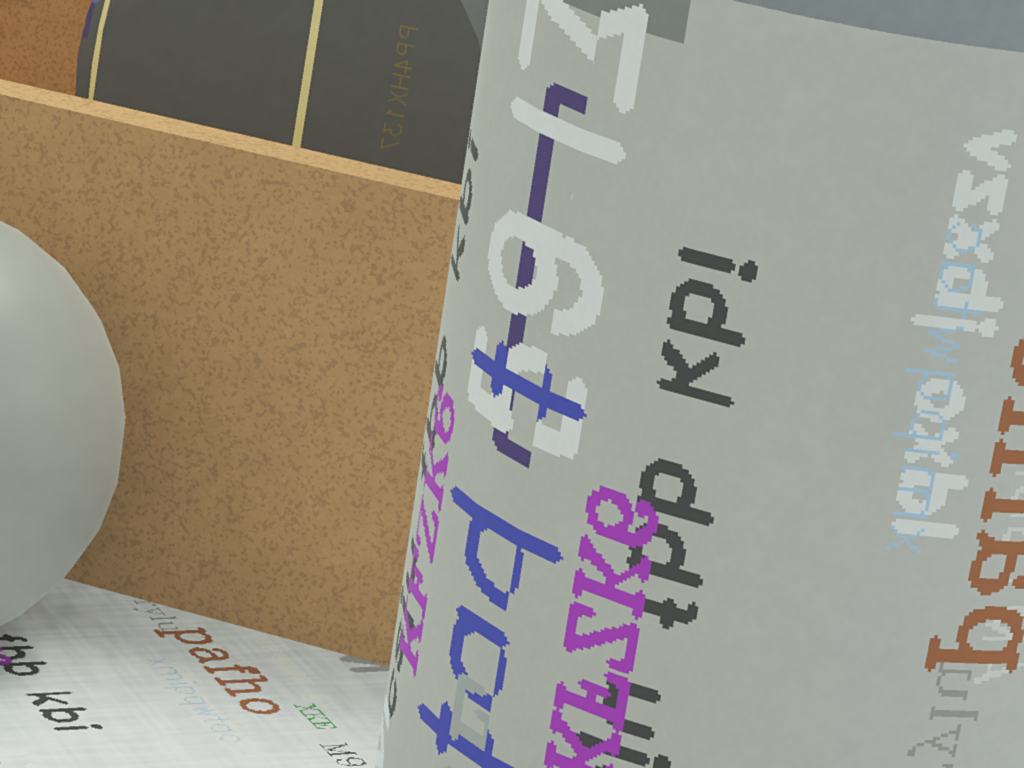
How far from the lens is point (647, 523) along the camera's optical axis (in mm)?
312

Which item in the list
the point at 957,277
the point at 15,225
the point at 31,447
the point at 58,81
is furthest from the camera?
the point at 58,81

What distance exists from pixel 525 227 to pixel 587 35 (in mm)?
19

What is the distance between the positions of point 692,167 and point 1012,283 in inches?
1.14

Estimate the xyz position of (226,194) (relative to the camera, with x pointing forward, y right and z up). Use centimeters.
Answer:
(54.0, -4.3, 2.9)

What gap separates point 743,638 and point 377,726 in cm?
22.0

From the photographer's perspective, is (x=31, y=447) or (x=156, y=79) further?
(x=156, y=79)

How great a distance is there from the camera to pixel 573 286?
12.34 inches

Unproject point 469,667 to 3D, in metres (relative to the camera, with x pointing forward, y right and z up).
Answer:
(0.329, -0.004, -0.026)

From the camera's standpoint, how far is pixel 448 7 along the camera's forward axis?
56.9 cm

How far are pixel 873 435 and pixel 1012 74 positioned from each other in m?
0.033

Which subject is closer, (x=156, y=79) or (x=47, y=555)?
(x=47, y=555)

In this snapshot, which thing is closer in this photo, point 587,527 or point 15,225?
point 587,527

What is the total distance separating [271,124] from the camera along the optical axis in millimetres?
582

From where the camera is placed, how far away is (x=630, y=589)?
31.4 centimetres

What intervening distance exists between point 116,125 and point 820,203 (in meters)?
0.259

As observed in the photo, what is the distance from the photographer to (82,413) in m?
0.505

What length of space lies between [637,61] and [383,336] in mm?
235

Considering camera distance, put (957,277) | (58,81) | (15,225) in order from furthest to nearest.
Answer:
(58,81)
(15,225)
(957,277)

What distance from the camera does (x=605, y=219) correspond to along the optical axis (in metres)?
0.310

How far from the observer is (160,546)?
0.558 m

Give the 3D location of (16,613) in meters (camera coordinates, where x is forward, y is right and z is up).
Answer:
(0.517, -0.072, -0.033)

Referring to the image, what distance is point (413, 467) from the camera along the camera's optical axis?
1.773 feet
